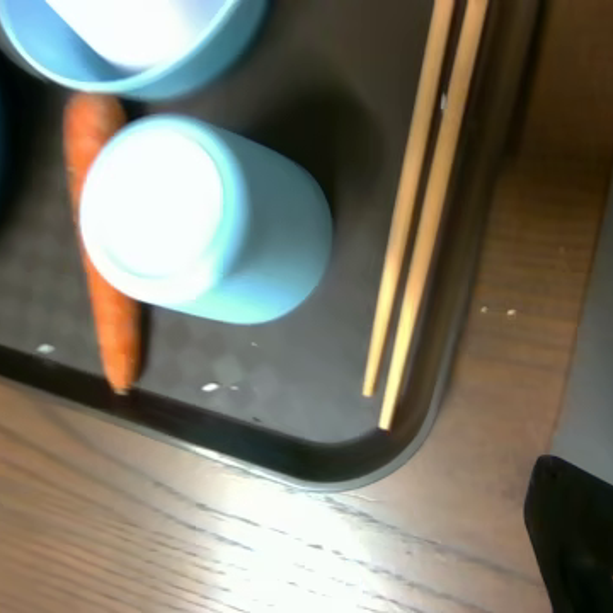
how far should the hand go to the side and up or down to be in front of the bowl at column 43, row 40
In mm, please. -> 86 millimetres to the left, 76 millimetres up
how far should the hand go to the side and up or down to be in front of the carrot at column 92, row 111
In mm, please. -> 67 millimetres to the left, 48 millimetres up
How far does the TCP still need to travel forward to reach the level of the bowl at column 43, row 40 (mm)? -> ~183 millimetres
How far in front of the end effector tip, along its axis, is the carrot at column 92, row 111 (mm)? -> ~177 millimetres
